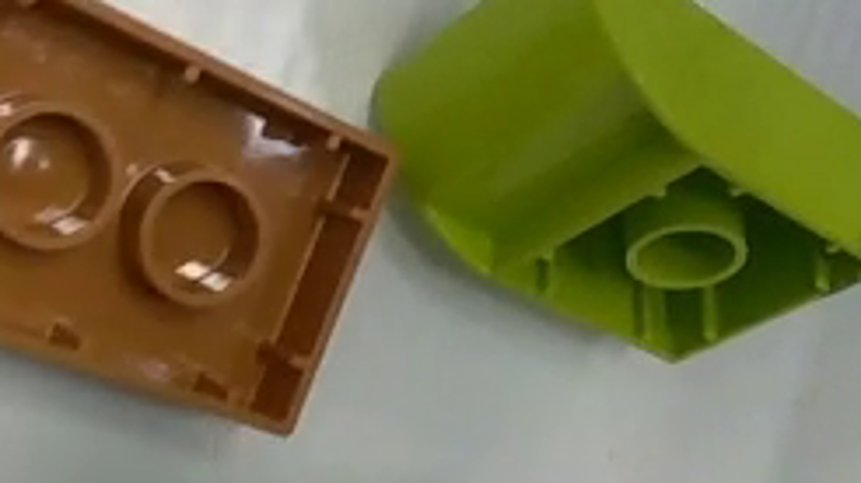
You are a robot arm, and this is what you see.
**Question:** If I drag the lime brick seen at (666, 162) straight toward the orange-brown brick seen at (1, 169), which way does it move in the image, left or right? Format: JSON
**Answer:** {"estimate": "left"}

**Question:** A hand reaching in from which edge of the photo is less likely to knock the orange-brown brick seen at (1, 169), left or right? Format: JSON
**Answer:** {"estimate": "right"}

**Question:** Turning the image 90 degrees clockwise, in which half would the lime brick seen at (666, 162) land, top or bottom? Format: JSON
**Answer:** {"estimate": "bottom"}

